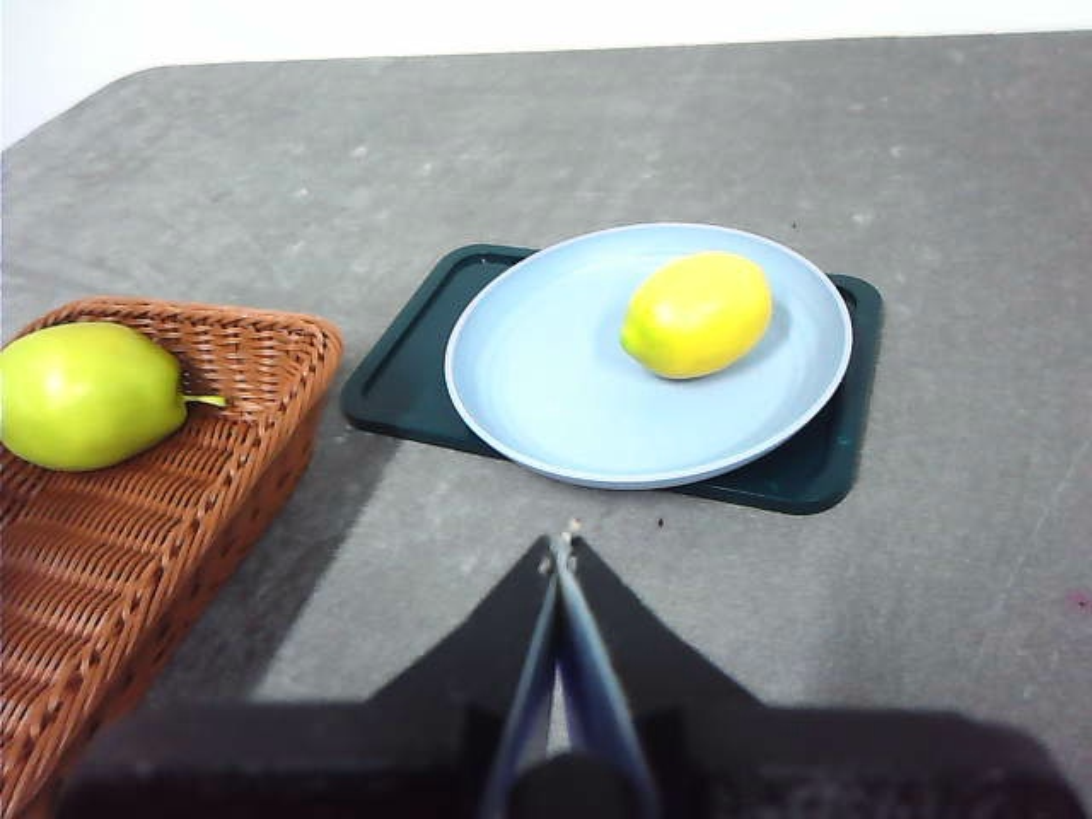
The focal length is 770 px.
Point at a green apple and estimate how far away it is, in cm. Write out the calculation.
Position in the image: (87, 393)
Opposite edges: (113, 323), (113, 464)
Size in the image = 464 - 323 = 141 px
True size ~ 7.0 cm
Depth = focal length * true size / size in the image = 770 * 7.0 / 141 = 38.2 cm
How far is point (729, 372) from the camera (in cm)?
38.3
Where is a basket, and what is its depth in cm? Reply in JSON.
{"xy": [103, 562], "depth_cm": 35.9}
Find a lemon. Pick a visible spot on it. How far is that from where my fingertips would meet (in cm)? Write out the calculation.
Where the fingertips would meet: at (565, 592), depth ~ 12.3 cm
Lemon: at (698, 314), depth ~ 34.8 cm
Ahead = object depth - fingertip depth = 34.8 - 12.3 = 22.5 cm
Right of the fingertips ~ 6.2 cm
Down from the fingertips ~ -7.2 cm
Total distance = sqrt(ahead**2 + right**2 + down**2) = sqrt(22.5**2 + 6.2**2 + (-7.2)**2) = 24.4 cm
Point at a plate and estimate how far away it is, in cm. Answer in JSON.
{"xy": [548, 400], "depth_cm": 39.1}
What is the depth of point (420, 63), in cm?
78.4
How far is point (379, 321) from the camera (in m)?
0.481
